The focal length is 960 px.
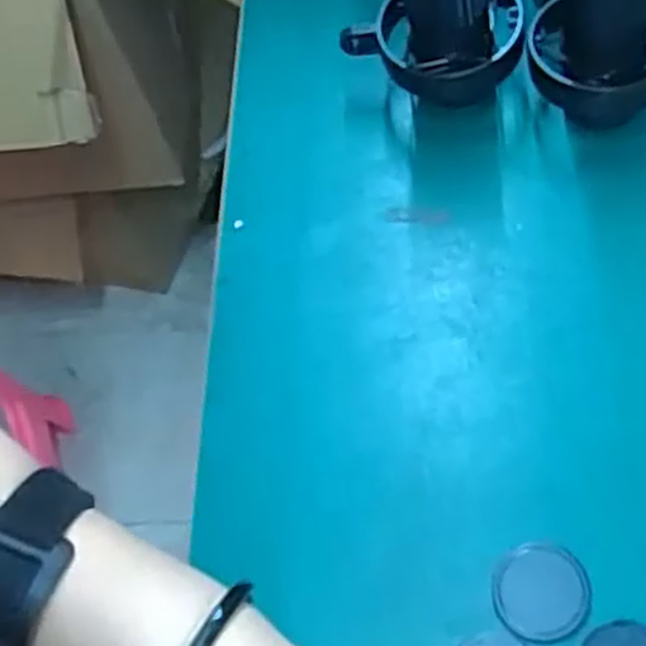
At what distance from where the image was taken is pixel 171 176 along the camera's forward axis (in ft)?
3.657

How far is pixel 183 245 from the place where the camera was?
4.735ft

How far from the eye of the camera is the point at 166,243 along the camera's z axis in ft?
4.726

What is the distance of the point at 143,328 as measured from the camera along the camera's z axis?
4.995 ft

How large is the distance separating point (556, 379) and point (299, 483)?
0.542 ft

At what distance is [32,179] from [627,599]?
2.745 feet

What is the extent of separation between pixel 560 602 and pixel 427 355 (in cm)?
16.7

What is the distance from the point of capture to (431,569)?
20.76 inches

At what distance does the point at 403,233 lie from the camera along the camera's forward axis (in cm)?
64.0

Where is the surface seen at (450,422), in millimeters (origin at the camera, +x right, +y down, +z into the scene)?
(76, 59, 568)

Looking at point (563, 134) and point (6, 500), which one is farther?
point (563, 134)

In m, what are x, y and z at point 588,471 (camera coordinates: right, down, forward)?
(0.151, 0.085, 0.538)

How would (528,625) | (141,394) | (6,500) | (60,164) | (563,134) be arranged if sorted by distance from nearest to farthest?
(6,500), (528,625), (563,134), (60,164), (141,394)

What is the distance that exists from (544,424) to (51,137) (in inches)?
21.29

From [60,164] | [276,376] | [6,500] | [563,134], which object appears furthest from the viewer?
[60,164]

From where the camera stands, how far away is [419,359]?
0.595 m

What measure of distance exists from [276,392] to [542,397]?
0.161 m

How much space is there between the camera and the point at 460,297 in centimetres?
61.0

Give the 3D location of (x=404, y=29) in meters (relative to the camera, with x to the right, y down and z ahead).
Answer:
(0.058, -0.207, 0.668)

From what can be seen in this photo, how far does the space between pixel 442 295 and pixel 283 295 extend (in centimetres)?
10.3

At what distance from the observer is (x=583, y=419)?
21.77 inches

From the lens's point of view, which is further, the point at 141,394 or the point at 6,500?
the point at 141,394

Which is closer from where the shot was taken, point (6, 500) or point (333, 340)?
point (6, 500)
